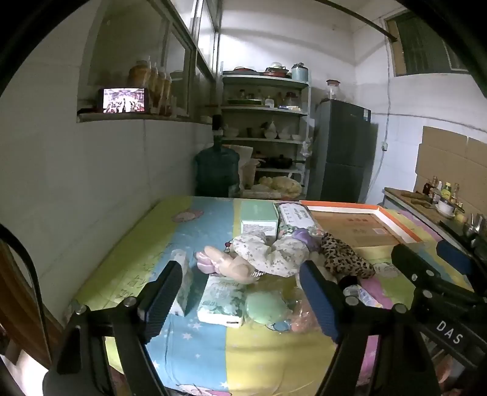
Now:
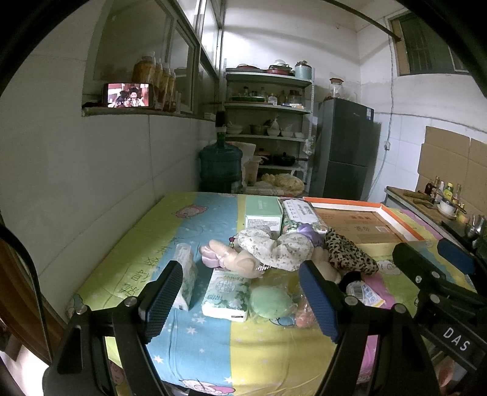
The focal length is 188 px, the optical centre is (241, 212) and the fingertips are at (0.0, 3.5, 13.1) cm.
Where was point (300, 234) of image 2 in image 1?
[295, 239]
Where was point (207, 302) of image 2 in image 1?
[203, 308]
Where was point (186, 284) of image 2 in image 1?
[181, 290]
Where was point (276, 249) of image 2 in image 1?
[271, 254]
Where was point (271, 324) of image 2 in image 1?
[267, 329]
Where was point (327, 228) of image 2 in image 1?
[323, 232]
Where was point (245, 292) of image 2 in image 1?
[240, 298]
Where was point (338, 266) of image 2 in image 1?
[334, 270]
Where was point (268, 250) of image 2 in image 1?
[262, 256]
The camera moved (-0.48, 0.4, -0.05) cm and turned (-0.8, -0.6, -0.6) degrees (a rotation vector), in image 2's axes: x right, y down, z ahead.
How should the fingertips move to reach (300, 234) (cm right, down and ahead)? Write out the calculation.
Same point in image 1: (295, 239)
Lens distortion: small
Without the rotation = (295, 239) rotated by (0.8, 0.6, 0.6) degrees = (297, 237)
Parallax in x = 297 - 300 = -3 px, too small to triangulate
Depth by eye ~ 25.3 cm
Right of the camera ~ 8.2 cm
Down from the camera ~ 3.1 cm
From the fingertips = (right, down, depth) - fingertips = (8.2, 3.1, 25.3) - (0.0, 3.5, 13.1) = (8.2, -0.4, 12.2) cm
Between the fingers? no
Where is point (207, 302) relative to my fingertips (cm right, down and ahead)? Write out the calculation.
Same point in image 1: (203, 308)
Lens distortion: too large to triangulate
Depth by eye ~ 19.7 cm
Right of the camera ~ -3.9 cm
Down from the camera ~ 10.5 cm
From the fingertips = (right, down, depth) - fingertips = (-3.9, 10.5, 19.7) - (0.0, 3.5, 13.1) = (-3.9, 7.0, 6.6) cm
Between the fingers? no
